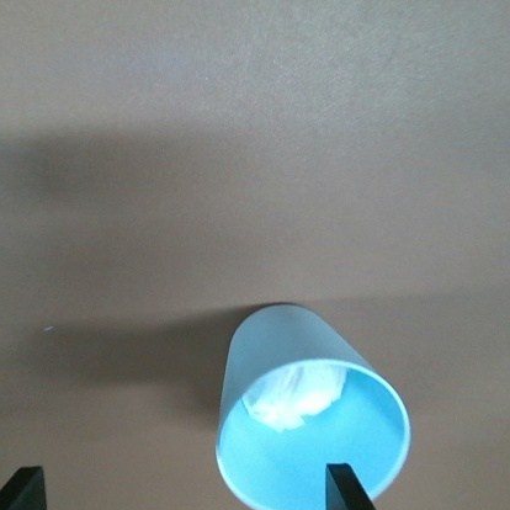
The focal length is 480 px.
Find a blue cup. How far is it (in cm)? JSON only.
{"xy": [307, 405], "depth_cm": 24.2}
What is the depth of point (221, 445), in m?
0.179
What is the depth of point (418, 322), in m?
0.254
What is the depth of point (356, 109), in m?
0.213
